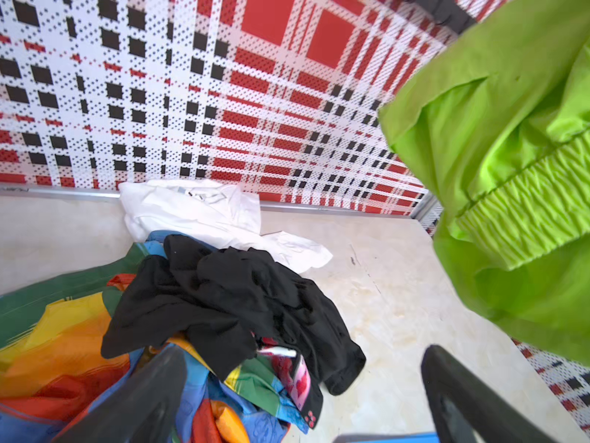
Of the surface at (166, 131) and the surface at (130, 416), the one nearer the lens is the surface at (130, 416).
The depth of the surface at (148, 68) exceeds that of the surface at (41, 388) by 14.7cm.
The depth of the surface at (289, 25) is 39.2cm.
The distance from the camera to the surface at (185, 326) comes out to 22.8cm.
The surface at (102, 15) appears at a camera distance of 32.4cm.
